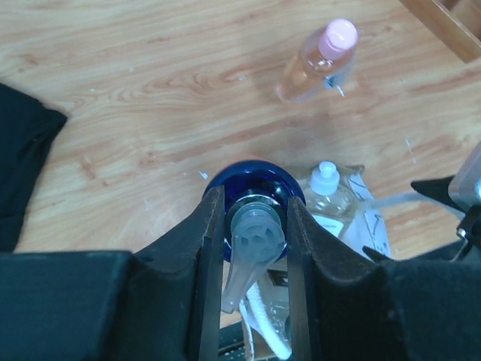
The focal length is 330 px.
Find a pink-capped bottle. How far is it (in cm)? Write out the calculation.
Position in the image: (317, 60)
Edges: (296, 53), (350, 72)
Size in pixels = sqrt((350 - 296)^2 + (72 - 53)^2) = 57 px
True size: about 6.6 cm
Distance = focal length * true size / size in pixels = 330 * 6.6 / 57 = 38.2 cm
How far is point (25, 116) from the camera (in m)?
0.45
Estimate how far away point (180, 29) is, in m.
0.50
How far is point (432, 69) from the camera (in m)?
0.55
